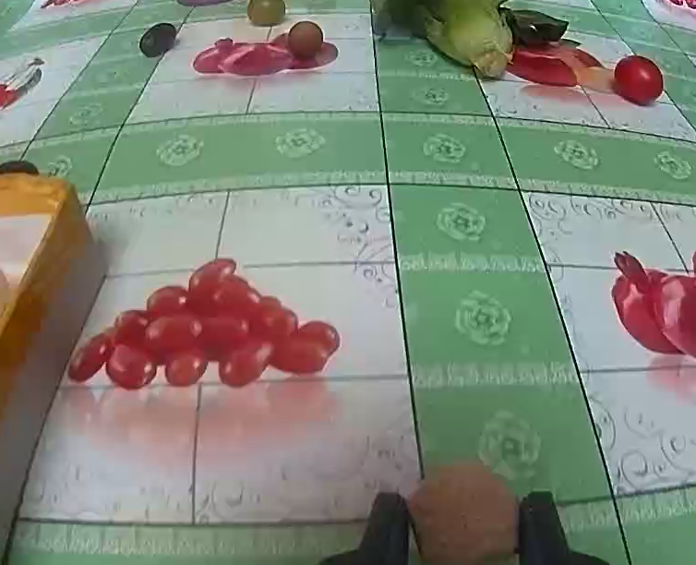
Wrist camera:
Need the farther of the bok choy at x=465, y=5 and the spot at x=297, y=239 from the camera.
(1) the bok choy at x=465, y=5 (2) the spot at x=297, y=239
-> (1)
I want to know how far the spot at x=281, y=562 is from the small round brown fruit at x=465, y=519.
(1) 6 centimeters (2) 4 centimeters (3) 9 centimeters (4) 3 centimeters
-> (1)
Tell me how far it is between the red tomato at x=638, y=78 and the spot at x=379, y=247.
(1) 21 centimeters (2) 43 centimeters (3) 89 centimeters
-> (1)
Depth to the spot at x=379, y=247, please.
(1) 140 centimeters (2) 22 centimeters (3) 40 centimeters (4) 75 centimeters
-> (2)
